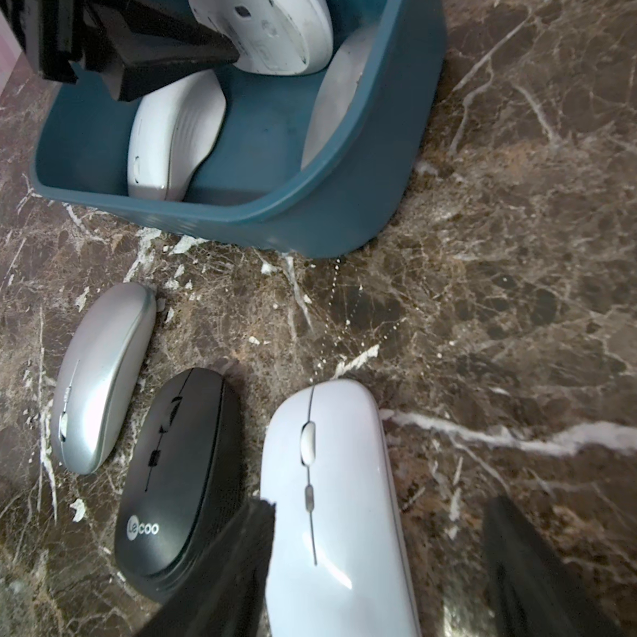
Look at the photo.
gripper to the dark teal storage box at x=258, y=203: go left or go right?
Left, no doubt.
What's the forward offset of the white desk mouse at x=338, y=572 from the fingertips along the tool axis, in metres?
Still 0.012 metres.
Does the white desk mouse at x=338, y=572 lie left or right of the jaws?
Left, I think.
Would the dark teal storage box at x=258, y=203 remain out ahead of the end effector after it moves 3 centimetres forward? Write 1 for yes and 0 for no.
1
